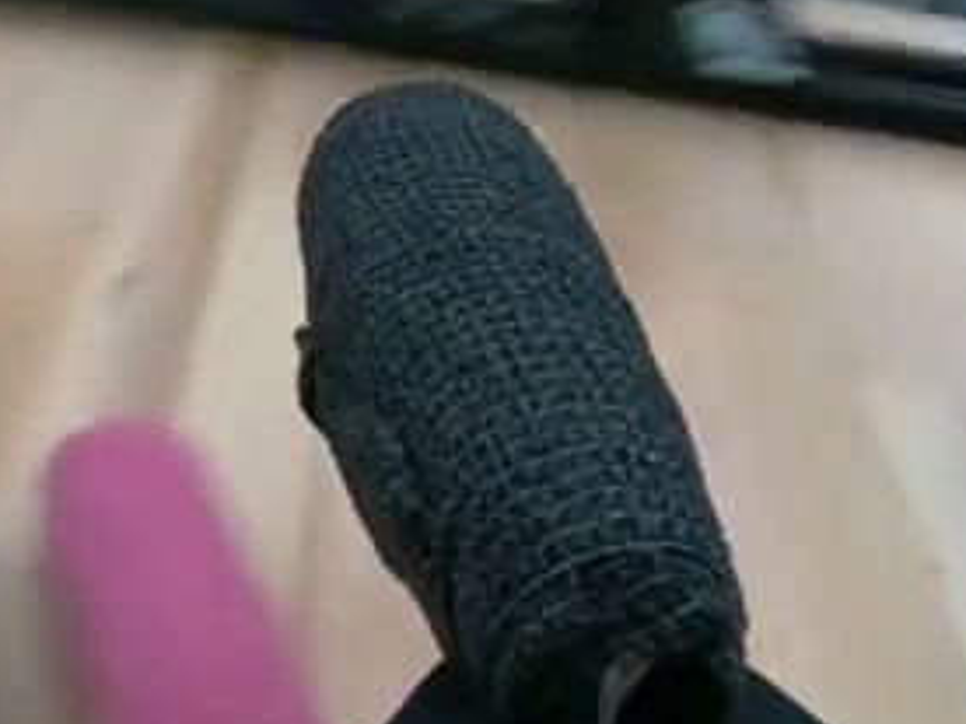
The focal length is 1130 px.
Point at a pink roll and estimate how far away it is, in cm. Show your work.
Location: (183, 662)
Endpoints: (71, 660), (254, 579)
Size in the image = √((254 − 71)² + (660 − 579)²) = 200 px
Actual size ≈ 4.6 cm
Distance = focal length × actual size / size in the image = 1130 × 4.6 / 200 = 26.0 cm
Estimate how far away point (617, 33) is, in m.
0.556
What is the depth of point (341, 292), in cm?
11.8
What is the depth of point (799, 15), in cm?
65.1
